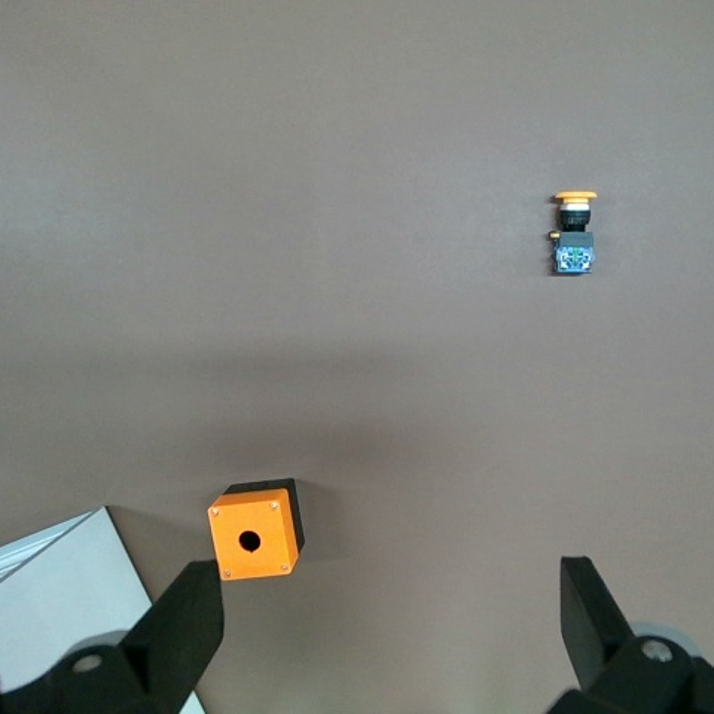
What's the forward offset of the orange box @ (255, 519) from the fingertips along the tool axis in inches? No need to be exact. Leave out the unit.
15

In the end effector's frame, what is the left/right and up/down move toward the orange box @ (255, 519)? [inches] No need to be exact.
6 to the left; 6 down

